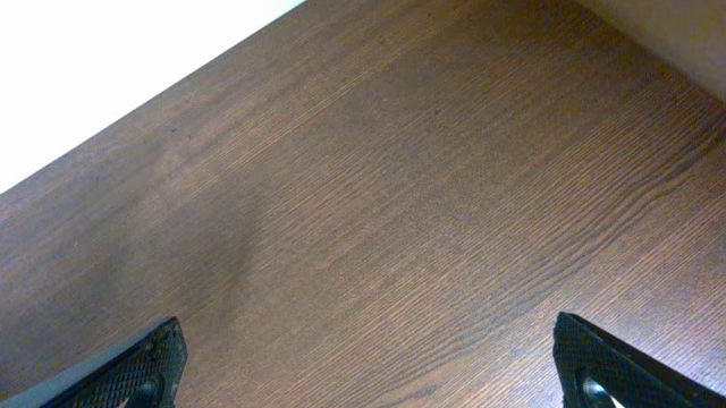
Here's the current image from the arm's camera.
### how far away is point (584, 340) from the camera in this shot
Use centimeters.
8.1 cm

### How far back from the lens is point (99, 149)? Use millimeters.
409 mm

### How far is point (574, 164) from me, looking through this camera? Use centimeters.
33.5 cm

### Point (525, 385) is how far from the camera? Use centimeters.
27.8 cm

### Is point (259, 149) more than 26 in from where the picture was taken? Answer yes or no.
No

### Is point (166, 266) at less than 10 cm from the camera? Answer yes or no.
No

